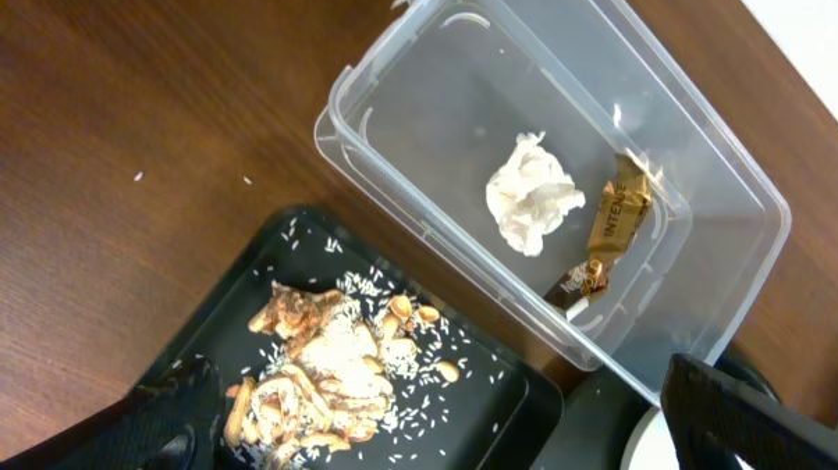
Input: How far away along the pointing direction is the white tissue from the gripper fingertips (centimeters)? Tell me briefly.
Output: 24.9 cm.
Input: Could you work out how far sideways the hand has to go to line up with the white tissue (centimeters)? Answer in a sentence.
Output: That's 6.7 cm right.
